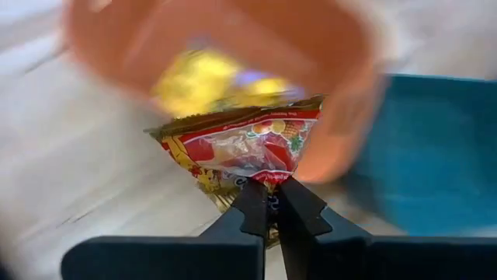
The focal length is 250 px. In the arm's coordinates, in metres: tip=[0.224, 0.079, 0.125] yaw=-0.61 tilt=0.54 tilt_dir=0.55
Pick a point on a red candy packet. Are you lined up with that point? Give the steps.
Red candy packet: at (256, 144)
Spot straight below the gripper: (228, 182)
Gap right in the image ~ -0.012 m (as if seen from straight overhead; perspective puts the point's pixel right of the landing spot)
Gap up in the image ~ 0.016 m
Image right, in the arm's axes = (cos(yaw), sin(yaw)) = (cos(-0.61), sin(-0.61)) = (0.820, -0.573)
Image up, in the arm's axes = (-sin(yaw), cos(yaw)) = (0.573, 0.820)
Move = gap right * image right + gap up * image up = -0.012 * (0.820, -0.573) + 0.016 * (0.573, 0.820) = (-0.001, 0.020) m
New position = tip + move = (0.224, 0.079) + (-0.001, 0.020) = (0.223, 0.099) m
Distance to move = sqrt((-0.001)**2 + 0.020**2) = 0.02002 m
Lined up (within 0.02 m)? 0.02002 >= 0.02, so no
